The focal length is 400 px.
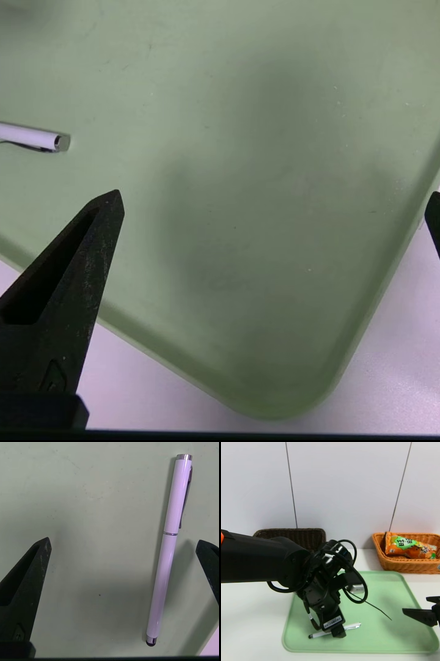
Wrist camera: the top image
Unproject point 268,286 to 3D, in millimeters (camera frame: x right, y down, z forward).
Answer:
(23, 32, 188)

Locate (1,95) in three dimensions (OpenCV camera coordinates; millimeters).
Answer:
(-130, -74, 241)

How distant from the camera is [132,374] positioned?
0.655 feet

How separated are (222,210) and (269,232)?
0.085ft

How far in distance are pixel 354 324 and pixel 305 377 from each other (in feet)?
0.11

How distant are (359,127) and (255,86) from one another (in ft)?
0.19

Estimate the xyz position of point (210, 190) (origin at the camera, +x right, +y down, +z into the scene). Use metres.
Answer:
(-0.004, -0.015, 0.202)

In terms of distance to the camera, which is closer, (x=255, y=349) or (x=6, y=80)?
(x=255, y=349)

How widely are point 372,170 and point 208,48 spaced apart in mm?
108

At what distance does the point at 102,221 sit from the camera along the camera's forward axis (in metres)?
0.10

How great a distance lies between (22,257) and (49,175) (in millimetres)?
47

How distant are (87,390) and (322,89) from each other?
0.19m

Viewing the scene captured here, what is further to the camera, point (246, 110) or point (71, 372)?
point (246, 110)

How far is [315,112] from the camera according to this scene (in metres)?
0.20

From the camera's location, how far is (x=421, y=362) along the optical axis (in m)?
0.17

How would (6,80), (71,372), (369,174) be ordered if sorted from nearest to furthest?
(71,372) → (369,174) → (6,80)

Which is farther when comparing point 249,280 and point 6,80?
point 6,80

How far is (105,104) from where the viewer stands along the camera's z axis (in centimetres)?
22.3

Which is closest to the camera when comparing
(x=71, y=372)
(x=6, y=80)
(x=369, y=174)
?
(x=71, y=372)

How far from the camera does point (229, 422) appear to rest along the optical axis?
0.18 meters

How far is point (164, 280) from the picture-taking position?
0.659ft

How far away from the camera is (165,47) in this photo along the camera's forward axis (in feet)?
0.72

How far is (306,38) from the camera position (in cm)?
20.2
